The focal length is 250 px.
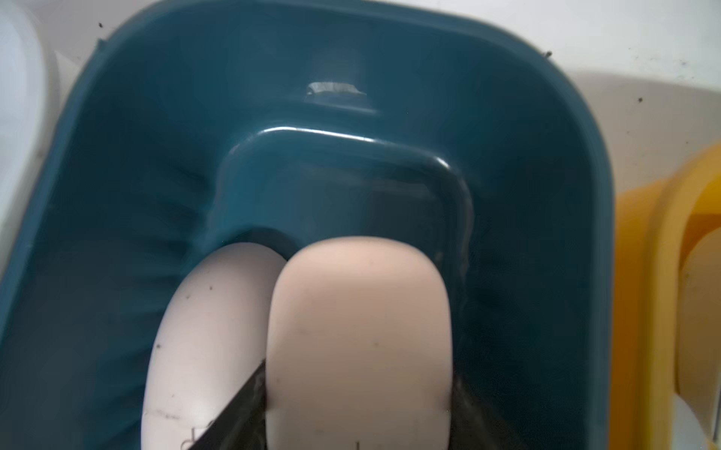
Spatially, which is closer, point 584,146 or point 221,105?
point 584,146

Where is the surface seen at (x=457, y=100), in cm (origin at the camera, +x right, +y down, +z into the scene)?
(3.9, -4.4, 9.7)

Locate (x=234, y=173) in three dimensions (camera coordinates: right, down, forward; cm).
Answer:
(-6.7, -2.5, 13.7)

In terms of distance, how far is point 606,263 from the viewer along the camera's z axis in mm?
66

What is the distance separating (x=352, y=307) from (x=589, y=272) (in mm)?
65

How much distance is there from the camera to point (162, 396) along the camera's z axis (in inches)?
3.70

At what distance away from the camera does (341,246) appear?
7.9 cm

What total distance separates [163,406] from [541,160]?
15.8cm

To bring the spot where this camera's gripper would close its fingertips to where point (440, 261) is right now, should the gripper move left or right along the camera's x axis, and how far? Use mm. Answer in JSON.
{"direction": "right", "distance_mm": 41}

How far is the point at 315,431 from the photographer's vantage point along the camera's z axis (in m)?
0.07

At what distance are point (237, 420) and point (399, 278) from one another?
57 millimetres

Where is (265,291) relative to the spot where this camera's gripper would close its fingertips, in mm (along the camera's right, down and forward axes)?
(-41, -22, 16)

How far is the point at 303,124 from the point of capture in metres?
0.13

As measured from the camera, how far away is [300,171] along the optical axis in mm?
136

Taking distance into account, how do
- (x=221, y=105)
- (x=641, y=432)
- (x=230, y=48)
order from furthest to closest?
1. (x=221, y=105)
2. (x=230, y=48)
3. (x=641, y=432)

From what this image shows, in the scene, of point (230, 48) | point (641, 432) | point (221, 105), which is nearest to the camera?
point (641, 432)

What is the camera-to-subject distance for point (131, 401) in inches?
4.06

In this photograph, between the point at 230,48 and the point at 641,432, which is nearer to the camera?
the point at 641,432

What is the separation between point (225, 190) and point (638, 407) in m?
0.17

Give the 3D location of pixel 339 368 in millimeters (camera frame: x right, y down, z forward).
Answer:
(-5, 39, 72)

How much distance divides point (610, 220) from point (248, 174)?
0.483 ft

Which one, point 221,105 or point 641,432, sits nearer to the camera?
point 641,432

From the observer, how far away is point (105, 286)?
0.09m

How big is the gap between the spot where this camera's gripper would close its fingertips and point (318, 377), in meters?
0.03

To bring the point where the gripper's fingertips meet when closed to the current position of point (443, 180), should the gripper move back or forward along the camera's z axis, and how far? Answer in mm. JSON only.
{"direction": "forward", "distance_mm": 36}

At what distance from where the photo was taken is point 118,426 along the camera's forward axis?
9.9cm

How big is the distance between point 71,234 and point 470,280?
0.15 meters
